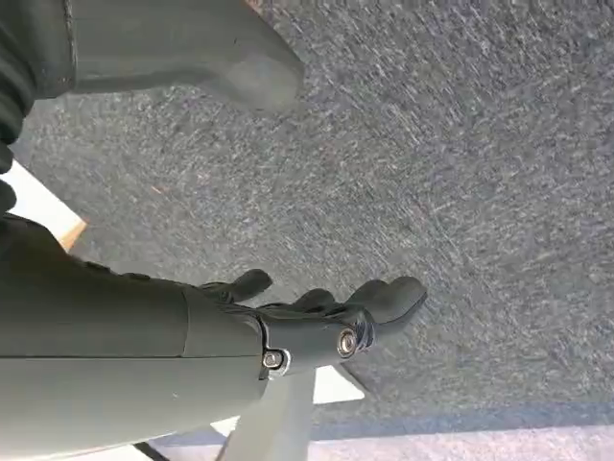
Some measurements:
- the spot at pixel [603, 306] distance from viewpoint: 75 centimeters
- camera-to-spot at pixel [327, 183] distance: 82 centimeters
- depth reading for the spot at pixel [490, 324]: 88 centimeters
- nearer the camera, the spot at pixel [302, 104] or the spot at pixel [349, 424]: The spot at pixel [302, 104]
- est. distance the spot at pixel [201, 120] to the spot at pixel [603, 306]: 84 centimeters
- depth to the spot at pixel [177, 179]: 97 centimeters
